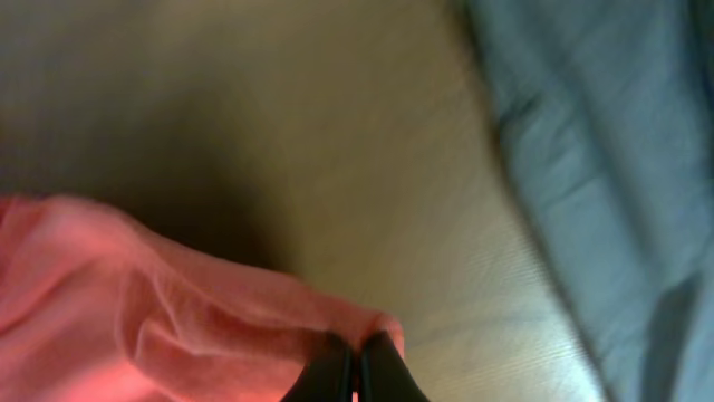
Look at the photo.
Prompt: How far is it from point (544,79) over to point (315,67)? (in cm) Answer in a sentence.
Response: As the crow flies, point (544,79) to point (315,67) is 14.3 centimetres.

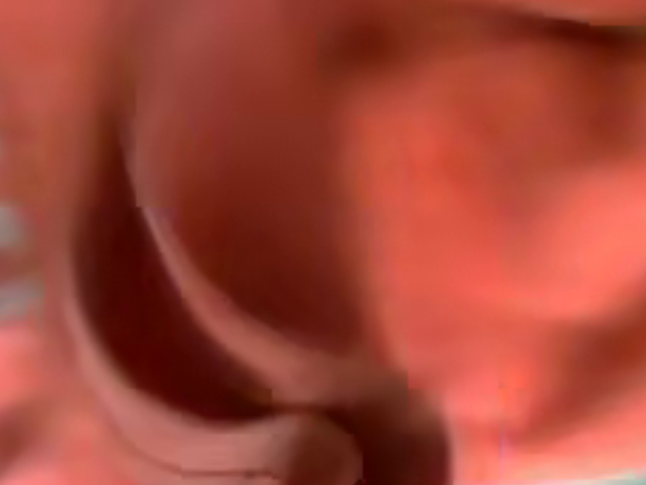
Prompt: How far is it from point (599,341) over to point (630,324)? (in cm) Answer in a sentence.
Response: As the crow flies, point (599,341) to point (630,324) is 0.5 centimetres.

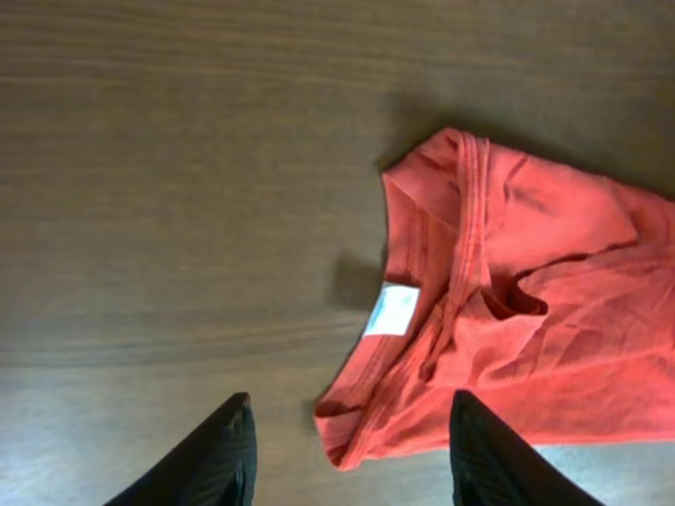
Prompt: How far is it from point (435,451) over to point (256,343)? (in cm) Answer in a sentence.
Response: As the crow flies, point (435,451) to point (256,343) is 16.6 centimetres.

